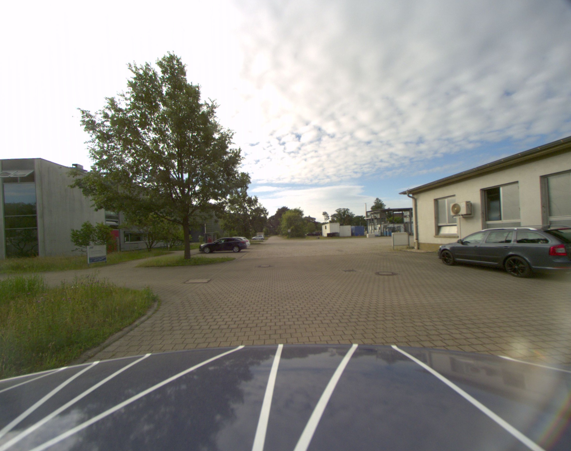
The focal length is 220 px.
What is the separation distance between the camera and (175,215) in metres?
11.0

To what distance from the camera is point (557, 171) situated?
7909 mm

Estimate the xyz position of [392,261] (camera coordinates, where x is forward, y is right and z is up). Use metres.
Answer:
(12.53, 6.03, -2.06)

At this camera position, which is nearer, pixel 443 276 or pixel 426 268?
pixel 443 276

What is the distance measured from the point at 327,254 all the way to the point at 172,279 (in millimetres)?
12244

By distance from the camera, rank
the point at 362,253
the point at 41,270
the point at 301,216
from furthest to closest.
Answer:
the point at 301,216, the point at 362,253, the point at 41,270

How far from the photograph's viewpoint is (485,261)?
7543 mm

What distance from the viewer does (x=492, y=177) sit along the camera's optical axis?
33.5 ft

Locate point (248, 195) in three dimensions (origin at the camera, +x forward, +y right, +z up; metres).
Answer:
(41.64, -7.13, 5.55)

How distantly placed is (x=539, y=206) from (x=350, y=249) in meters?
16.0

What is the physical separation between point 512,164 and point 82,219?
29370 mm

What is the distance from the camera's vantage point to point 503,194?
9.91m

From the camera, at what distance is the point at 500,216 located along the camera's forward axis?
420 inches

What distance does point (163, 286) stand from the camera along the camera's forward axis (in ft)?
25.7

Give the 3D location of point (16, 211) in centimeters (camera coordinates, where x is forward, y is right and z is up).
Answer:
(1694, -2119, 112)

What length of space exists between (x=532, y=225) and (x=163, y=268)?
16.4 metres

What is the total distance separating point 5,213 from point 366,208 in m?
66.4

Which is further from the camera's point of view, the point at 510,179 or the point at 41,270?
the point at 41,270

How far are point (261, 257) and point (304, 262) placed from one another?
3.88 meters

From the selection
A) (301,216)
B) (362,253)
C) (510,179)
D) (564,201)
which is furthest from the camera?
(301,216)

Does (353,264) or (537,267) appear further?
(353,264)

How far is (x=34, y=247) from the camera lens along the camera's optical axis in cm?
1802

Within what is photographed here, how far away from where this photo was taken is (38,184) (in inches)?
644
